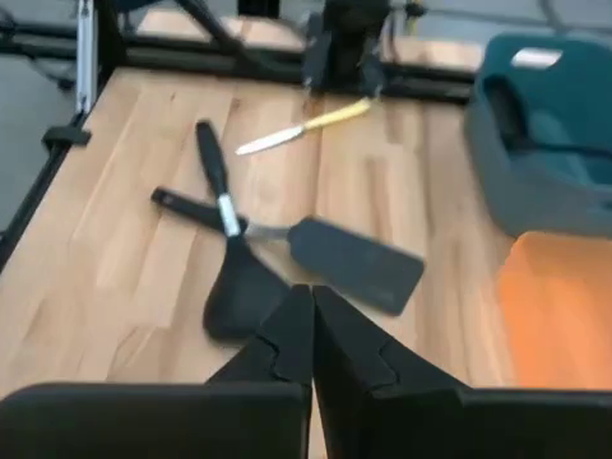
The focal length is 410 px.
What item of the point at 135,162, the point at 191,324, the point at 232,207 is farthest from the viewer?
the point at 135,162

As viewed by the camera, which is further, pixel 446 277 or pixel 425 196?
pixel 425 196

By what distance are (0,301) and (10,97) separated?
178.7cm

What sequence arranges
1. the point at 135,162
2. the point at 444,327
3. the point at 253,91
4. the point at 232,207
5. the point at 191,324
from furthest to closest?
the point at 253,91, the point at 135,162, the point at 232,207, the point at 444,327, the point at 191,324

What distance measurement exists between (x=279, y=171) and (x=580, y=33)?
2.853 metres

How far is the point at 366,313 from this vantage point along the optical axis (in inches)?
17.38

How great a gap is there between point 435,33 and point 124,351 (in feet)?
8.471

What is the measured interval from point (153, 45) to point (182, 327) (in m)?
0.479

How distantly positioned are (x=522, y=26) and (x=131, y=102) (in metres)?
2.729

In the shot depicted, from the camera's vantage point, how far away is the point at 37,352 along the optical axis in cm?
37.7

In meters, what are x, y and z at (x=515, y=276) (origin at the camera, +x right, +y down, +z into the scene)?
(0.237, 0.053, 0.484)

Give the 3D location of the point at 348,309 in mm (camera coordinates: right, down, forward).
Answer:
(9, 17, 89)

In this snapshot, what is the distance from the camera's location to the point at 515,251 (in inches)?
17.44

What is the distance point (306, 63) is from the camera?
0.638 metres

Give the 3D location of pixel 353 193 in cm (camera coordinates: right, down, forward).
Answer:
(6.0, -4.6, 53.6)

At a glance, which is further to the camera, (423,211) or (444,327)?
(423,211)

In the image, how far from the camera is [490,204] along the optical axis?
0.534 meters

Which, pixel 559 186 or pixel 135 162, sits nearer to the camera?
pixel 559 186

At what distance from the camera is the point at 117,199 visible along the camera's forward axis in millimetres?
490

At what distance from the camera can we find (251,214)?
499 mm

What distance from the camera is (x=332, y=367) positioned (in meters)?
0.080

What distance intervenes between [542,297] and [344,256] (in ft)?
0.743

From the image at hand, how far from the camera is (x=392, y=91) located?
65.1cm
